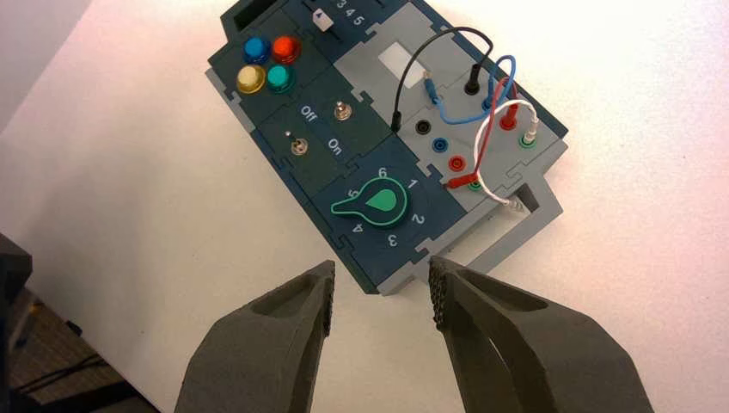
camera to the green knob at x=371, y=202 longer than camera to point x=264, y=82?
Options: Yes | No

No

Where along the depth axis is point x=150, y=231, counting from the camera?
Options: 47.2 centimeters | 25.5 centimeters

47.2 centimeters

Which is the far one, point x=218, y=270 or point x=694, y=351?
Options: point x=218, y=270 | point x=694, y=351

point x=218, y=270

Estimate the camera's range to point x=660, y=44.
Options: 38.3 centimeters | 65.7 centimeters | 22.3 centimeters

38.3 centimeters

